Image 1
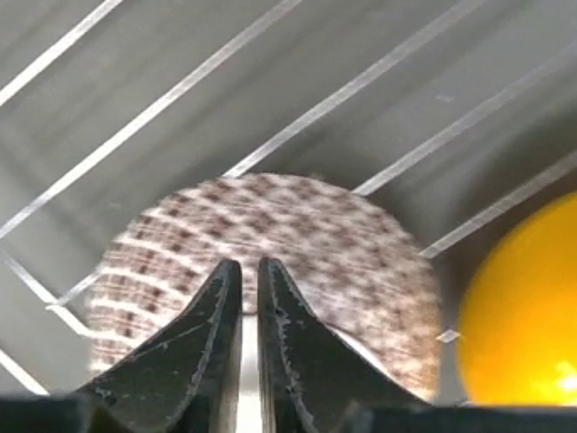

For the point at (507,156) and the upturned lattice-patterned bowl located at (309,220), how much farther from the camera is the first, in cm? About 4.2 cm.
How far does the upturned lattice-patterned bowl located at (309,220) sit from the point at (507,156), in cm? Around 8.4 cm, point to point.
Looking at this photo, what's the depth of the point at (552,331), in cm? I'd estimate 19.7 cm.
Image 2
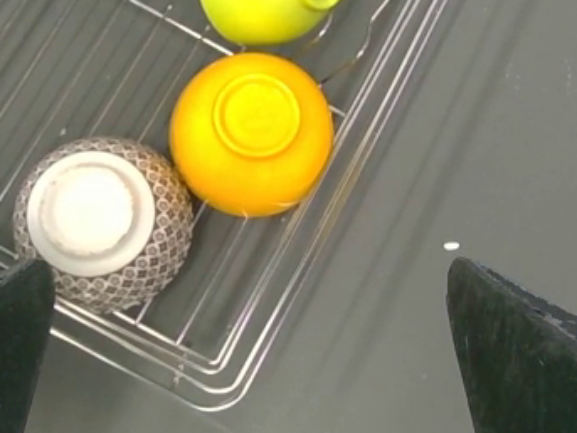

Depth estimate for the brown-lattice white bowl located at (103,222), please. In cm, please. The brown-lattice white bowl located at (103,222) sits about 37.3 cm away.
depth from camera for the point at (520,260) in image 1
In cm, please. The depth is 20.8 cm.
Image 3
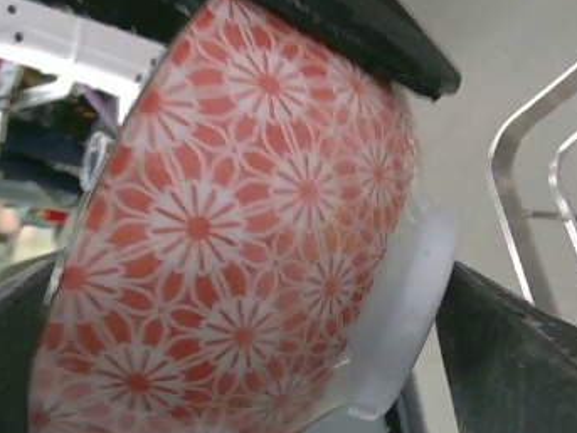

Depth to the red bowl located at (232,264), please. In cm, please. Its depth is about 9.9 cm.
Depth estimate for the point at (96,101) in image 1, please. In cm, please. I'd estimate 21.3 cm.
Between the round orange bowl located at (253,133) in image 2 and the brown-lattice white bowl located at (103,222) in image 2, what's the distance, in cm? 10.4 cm or so.
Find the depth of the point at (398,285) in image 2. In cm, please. Somewhere near 47.9 cm.
